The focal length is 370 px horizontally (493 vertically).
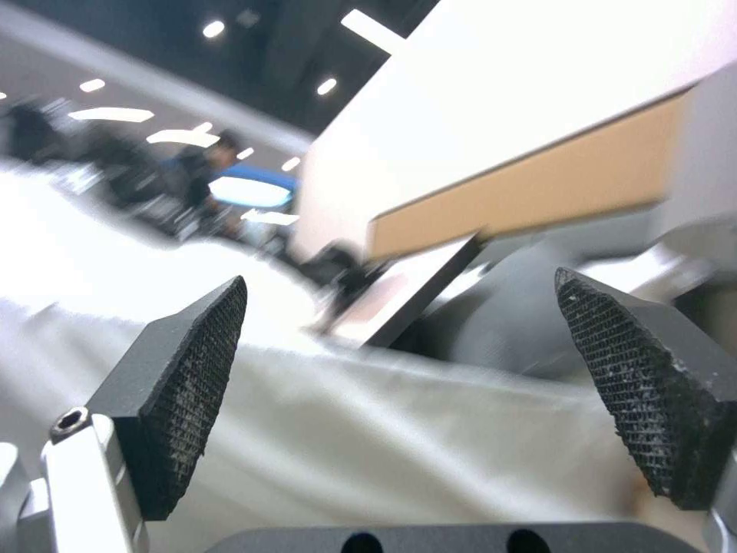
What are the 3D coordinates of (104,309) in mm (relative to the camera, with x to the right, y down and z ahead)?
(-281, 29, 390)

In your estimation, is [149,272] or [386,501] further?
[149,272]

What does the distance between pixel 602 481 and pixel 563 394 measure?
0.387 feet

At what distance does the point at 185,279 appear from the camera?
0.52 meters

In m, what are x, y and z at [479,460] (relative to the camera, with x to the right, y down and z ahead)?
(0.120, 0.153, 0.404)

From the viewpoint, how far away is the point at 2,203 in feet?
1.23

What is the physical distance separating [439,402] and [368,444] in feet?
0.27

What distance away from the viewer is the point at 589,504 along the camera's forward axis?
0.48 m

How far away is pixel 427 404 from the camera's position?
381 mm

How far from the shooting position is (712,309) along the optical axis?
0.64 meters

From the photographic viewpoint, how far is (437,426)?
38.4cm

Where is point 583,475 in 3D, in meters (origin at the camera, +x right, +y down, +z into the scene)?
(0.280, 0.199, 0.483)

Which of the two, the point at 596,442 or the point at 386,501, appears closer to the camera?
the point at 386,501

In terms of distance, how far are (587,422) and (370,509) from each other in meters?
0.32

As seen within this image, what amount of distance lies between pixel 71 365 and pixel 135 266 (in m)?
0.13

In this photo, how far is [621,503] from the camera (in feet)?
1.68

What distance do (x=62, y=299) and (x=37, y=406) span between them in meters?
0.08

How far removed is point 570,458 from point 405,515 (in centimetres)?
25.1

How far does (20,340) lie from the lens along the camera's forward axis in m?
0.35

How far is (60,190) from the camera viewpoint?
0.42 m
